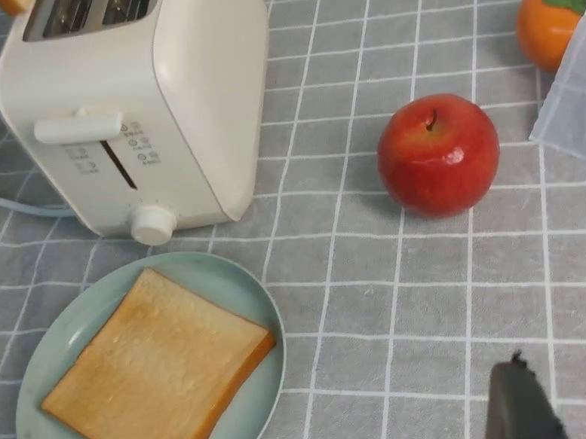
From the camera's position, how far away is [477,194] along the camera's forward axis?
1.478ft

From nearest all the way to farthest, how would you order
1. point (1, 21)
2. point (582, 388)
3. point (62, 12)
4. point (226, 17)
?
1. point (582, 388)
2. point (62, 12)
3. point (226, 17)
4. point (1, 21)

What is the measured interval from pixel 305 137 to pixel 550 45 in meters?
0.199

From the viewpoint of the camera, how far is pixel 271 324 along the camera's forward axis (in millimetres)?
464

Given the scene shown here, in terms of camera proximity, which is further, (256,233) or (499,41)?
(499,41)

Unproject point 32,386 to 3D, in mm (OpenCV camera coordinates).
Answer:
(-184, 119, 487)

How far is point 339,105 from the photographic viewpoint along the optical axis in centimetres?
58.0

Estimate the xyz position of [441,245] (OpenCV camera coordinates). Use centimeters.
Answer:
(10.4, 1.8, 47.3)

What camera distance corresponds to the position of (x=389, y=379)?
424mm

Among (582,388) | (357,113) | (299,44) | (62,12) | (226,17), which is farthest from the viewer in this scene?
(299,44)

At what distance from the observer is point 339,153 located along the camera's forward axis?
54.8 centimetres

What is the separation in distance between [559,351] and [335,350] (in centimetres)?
13.9

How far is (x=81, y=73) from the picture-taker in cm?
41.4

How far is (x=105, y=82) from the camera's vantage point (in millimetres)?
410

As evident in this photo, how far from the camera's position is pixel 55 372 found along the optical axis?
1.615ft

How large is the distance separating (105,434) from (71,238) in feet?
0.634

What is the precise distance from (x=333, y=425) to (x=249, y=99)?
25.3 centimetres

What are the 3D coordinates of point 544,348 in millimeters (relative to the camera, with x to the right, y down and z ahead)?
(153, 78, 410)

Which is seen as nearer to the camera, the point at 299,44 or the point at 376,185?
the point at 376,185

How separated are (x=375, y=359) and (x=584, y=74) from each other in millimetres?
247

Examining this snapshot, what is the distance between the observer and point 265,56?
1.945 ft

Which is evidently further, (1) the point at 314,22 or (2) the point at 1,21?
(2) the point at 1,21

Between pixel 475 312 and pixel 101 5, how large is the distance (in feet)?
1.026
